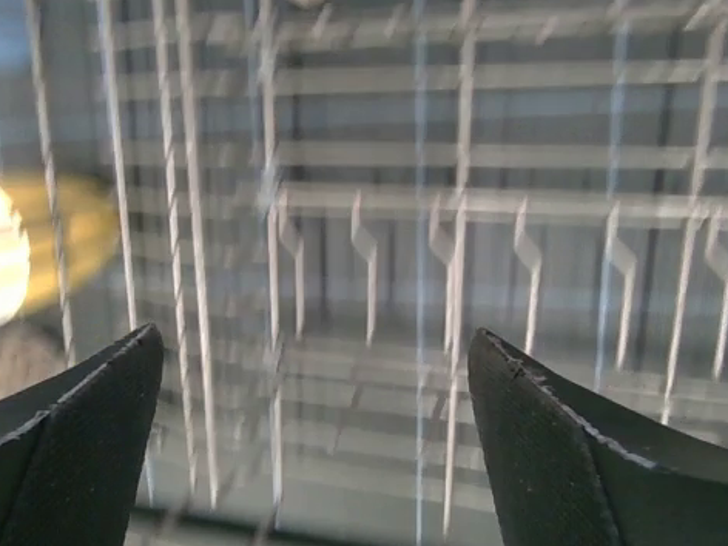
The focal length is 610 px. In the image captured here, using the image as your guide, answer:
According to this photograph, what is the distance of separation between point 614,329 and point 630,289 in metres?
0.03

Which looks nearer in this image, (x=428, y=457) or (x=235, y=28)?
(x=235, y=28)

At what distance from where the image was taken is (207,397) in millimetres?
431

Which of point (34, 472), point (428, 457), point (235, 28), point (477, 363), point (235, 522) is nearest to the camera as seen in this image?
point (34, 472)

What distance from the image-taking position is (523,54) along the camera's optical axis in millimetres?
329

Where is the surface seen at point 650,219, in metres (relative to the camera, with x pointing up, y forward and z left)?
(0.029, 0.332, -0.153)

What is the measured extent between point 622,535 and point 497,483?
5.2cm

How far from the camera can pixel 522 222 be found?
350 millimetres

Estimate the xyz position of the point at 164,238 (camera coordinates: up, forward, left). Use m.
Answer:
(0.024, 0.411, 0.139)

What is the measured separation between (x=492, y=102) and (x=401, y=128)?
2.09 inches

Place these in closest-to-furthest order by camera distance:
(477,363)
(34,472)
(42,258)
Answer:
(34,472) < (477,363) < (42,258)

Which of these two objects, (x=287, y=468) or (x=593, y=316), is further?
(x=287, y=468)

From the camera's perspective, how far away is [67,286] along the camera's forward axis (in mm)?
363

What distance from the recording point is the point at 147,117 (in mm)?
394

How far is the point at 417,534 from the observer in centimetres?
41.6

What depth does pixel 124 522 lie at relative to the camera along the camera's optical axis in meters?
0.12

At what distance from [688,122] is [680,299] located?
0.09 meters

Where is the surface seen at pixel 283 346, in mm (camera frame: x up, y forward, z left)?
(-49, 407, 55)

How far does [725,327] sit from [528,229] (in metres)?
0.12

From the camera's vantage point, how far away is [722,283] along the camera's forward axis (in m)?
0.33

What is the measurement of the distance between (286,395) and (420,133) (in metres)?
0.20

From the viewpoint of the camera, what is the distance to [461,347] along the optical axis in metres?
0.38
